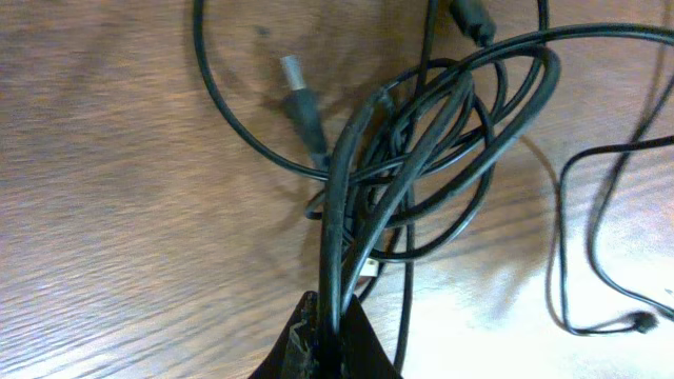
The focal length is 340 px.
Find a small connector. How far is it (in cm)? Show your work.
Position in the image: (300, 104)
Edges: (289, 56), (314, 165)
Apparent size = sqrt((314 - 289)**2 + (165 - 56)**2) = 112 px
Real size ~ 4.5 cm
Depth = focal length * real size / apparent size = 340 * 4.5 / 112 = 13.7 cm
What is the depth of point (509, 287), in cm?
20.4
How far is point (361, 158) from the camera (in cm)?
15.3
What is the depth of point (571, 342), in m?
0.235
